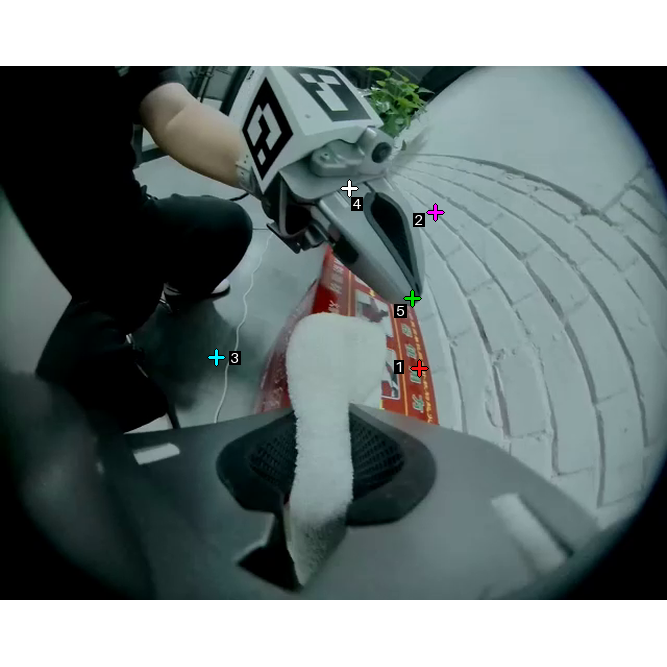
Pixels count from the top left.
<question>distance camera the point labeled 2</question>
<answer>37.6 cm</answer>
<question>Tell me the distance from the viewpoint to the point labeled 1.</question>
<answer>19.6 cm</answer>
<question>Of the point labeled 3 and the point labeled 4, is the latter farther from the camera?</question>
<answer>Nope</answer>
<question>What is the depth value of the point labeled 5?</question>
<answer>11.3 cm</answer>
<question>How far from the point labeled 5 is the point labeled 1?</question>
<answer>12.8 cm</answer>
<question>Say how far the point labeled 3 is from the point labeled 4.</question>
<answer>71.2 cm</answer>
